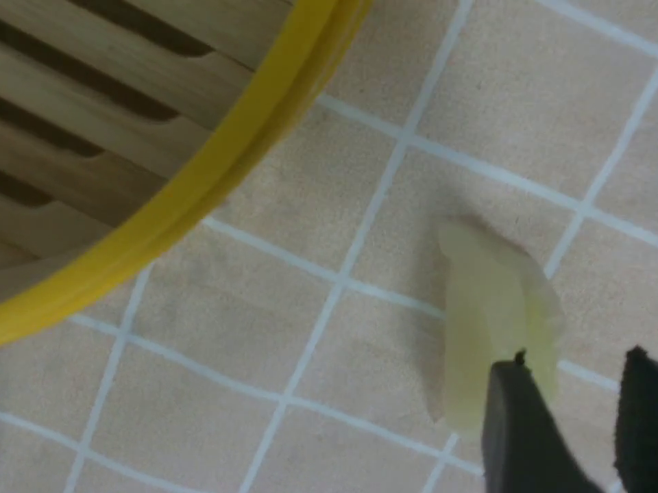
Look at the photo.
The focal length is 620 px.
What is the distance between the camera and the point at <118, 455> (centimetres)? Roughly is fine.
around 18 cm
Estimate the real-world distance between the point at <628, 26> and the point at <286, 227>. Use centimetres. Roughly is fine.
around 9 cm
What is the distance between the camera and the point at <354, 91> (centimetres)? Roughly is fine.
around 15 cm
